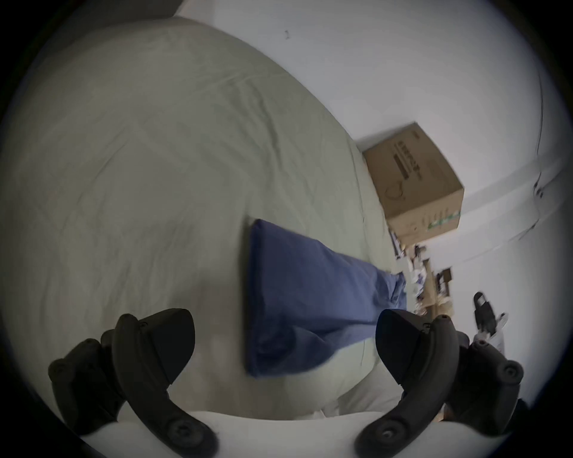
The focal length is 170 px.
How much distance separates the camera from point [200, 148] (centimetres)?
15.2cm
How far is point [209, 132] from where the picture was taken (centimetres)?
16.6cm
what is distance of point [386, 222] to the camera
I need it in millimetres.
830mm
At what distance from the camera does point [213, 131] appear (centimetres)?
17.2cm
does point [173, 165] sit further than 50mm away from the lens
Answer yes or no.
Yes
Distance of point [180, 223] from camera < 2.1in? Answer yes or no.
No
